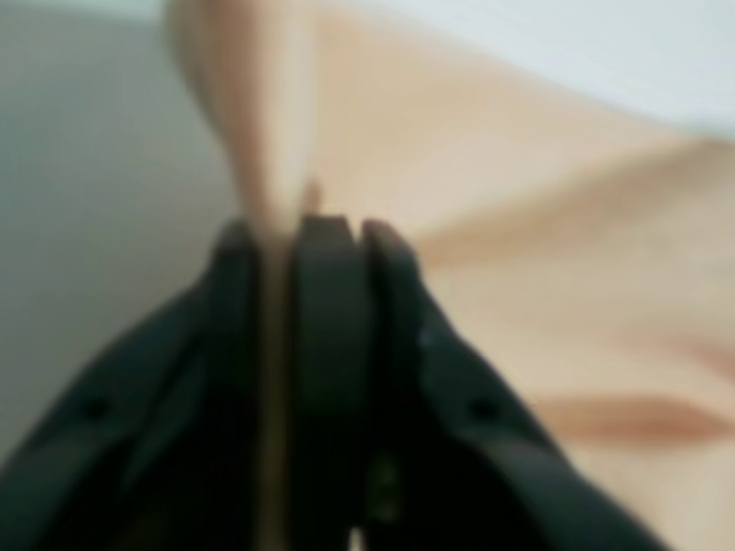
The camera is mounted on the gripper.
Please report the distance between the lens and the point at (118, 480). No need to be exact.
Looks like 0.08 m.

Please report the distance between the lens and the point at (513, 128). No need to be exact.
Looks like 0.17 m.

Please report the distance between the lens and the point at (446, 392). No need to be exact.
Looks like 0.09 m.

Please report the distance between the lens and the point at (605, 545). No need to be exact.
Looks like 0.07 m.

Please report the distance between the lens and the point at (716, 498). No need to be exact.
Looks like 0.18 m.

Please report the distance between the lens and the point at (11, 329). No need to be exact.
Looks like 0.14 m.

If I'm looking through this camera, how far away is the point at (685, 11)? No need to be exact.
Estimated at 0.19 m.

